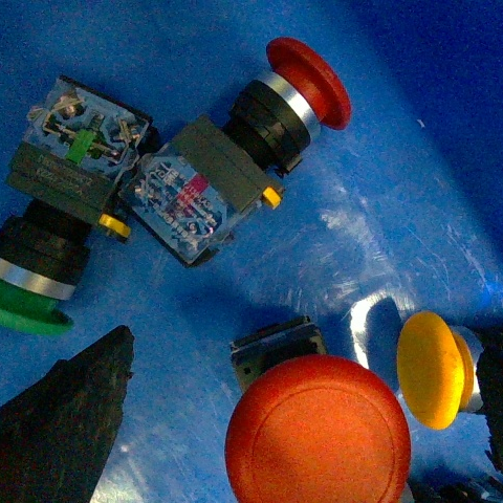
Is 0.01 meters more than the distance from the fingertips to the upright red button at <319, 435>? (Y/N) N
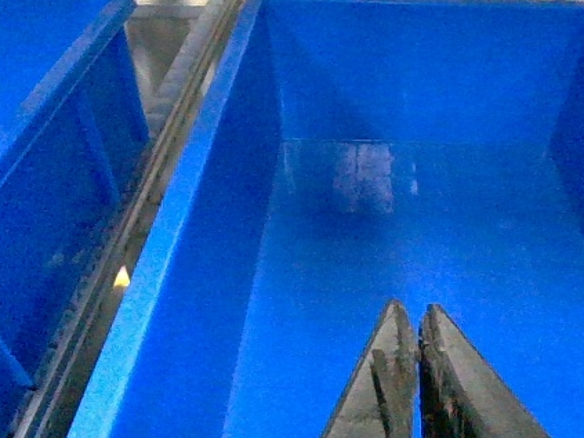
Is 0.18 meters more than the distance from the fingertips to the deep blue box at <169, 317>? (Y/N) N
